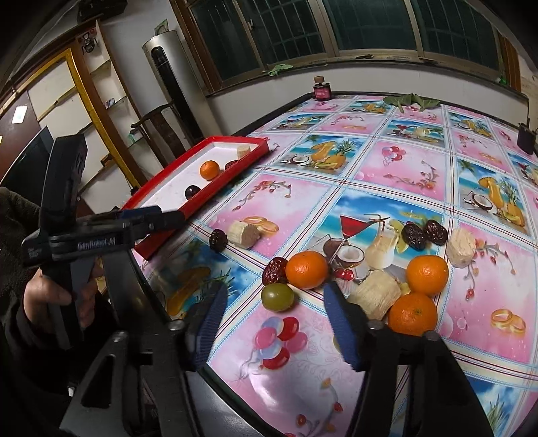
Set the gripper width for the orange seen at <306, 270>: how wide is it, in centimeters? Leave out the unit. 3.5
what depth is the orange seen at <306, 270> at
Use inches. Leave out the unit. 6.1
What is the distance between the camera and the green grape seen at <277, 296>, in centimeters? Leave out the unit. 15.4
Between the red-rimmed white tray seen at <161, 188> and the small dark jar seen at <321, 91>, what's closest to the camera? red-rimmed white tray
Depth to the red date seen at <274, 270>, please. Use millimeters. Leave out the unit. 175
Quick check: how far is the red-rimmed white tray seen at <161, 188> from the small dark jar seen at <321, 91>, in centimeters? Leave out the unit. 57.6
